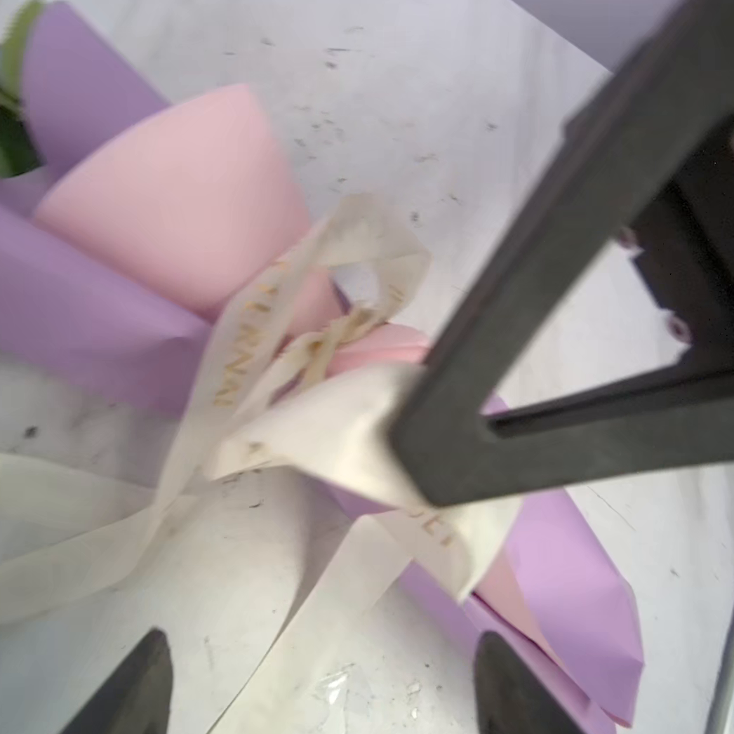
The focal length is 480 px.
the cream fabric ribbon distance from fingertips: 1.9 inches
